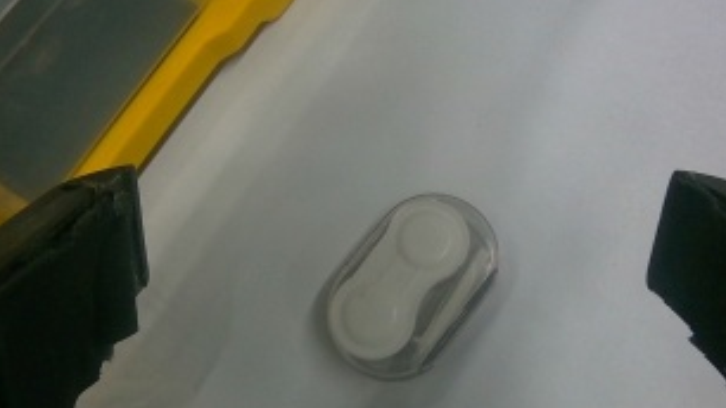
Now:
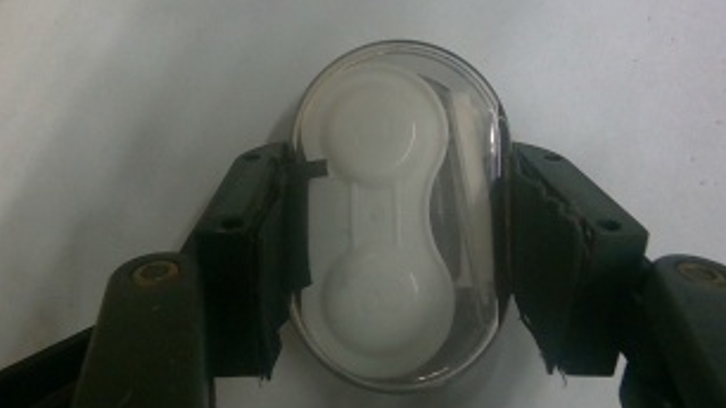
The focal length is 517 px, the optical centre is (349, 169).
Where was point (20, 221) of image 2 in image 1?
[200, 269]
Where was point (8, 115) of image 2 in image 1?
[198, 206]
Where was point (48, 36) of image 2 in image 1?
[225, 163]
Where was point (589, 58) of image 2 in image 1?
[545, 185]
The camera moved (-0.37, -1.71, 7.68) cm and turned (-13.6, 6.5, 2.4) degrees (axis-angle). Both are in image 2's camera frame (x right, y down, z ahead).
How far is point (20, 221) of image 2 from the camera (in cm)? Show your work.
Same point in image 1: (200, 269)
Lens distortion: small
Corrected for the turn = (200, 269) rotated by (13.6, -6.5, -2.4) degrees = (139, 154)
Disparity in x = 139 − 20 = 119 px
Pixels from centre = 139 − 349 = -210 px
Depth = (focal length × move right − pixels from centre × move ahead) ÷ disparity = (517 × (-0.37) − (-210) × 7.68) ÷ 119 = (-191.29 − (-1612.8)) ÷ 119 = 1421.51 ÷ 119 = 11.9 cm
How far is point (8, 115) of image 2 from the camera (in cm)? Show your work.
Same point in image 1: (198, 206)
Lens distortion: small
Corrected for the turn = (198, 206) rotated by (13.6, -6.5, -2.4) degrees = (129, 89)
Disparity in x = 129 − 8 = 121 px
Pixels from centre = 129 − 349 = -220 px
Depth = (focal length × move right − pixels from centre × move ahead) ÷ disparity = (517 × (-0.37) − (-220) × 7.68) ÷ 121 = (-191.29 − (-1689.6)) ÷ 121 = 1498.31 ÷ 121 = 12.4 cm
